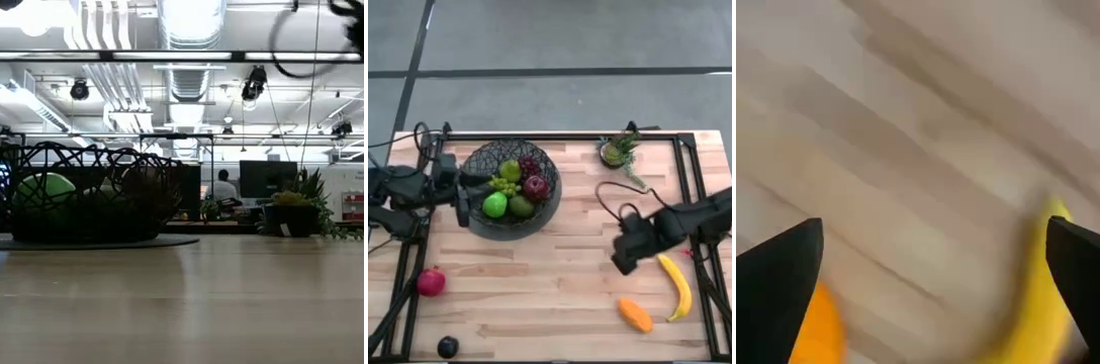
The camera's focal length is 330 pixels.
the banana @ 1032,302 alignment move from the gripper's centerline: Right 0.083 meters, down 0.121 meters.
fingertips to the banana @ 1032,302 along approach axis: 0.110 meters.
